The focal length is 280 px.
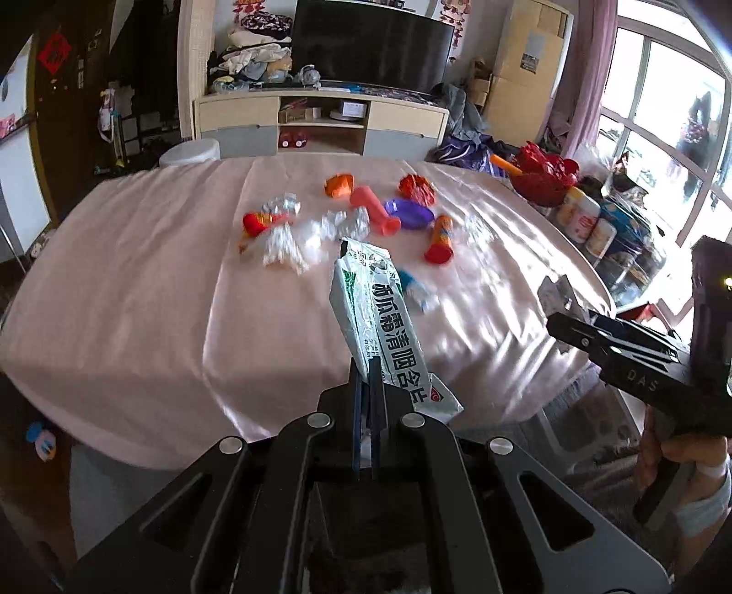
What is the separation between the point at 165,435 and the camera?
0.632ft

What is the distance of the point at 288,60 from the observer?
1237 millimetres

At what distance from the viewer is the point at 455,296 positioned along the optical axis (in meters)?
0.309

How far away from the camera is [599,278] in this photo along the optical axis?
15.11 inches

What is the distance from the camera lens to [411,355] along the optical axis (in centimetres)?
14.0

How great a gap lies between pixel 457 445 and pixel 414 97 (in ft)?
6.382

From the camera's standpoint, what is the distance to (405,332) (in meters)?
0.146

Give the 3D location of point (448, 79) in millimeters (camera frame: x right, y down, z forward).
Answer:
(616, -1634, 1611)

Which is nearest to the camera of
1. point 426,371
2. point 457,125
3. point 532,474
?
point 532,474

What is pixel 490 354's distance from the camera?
0.899 ft

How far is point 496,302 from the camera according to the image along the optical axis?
310 millimetres

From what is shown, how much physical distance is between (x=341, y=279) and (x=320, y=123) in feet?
5.358

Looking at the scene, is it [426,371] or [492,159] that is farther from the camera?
[492,159]

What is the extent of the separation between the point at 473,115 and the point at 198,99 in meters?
1.690

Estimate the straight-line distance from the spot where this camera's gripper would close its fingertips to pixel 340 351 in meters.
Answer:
0.111

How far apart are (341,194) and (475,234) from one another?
0.735 ft

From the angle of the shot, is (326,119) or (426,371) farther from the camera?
(326,119)

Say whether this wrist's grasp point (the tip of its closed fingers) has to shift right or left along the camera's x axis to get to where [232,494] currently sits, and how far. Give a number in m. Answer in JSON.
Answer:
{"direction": "left", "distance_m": 0.032}

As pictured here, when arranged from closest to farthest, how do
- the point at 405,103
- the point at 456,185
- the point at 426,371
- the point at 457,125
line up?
the point at 426,371, the point at 456,185, the point at 405,103, the point at 457,125

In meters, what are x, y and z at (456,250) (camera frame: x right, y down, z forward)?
(0.125, -0.061, 0.377)

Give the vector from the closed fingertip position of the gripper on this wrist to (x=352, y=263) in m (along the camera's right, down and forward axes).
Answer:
(-0.007, -0.051, 0.019)

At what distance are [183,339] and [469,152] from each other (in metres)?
1.842

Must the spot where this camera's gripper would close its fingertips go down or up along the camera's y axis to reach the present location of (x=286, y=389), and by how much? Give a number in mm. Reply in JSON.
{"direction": "down", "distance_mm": 46}

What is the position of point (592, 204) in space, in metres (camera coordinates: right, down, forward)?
(0.497, -0.198, 0.450)

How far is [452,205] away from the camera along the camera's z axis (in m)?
0.482

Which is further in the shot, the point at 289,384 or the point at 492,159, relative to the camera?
the point at 492,159

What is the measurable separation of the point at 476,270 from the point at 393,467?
1.074ft
